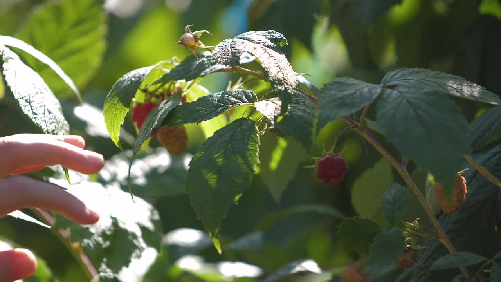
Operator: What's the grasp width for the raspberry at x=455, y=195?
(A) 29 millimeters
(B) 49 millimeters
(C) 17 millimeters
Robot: (C) 17 millimeters
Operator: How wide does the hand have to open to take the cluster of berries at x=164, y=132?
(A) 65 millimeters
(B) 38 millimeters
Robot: (B) 38 millimeters
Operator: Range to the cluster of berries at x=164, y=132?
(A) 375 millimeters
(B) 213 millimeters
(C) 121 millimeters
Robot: (A) 375 millimeters
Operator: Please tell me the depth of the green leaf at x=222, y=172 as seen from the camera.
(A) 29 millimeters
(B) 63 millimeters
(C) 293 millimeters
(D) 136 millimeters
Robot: (C) 293 millimeters
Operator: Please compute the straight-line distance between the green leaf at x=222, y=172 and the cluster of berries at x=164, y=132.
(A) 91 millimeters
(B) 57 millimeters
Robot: (A) 91 millimeters
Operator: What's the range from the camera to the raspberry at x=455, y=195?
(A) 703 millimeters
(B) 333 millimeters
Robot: (B) 333 millimeters
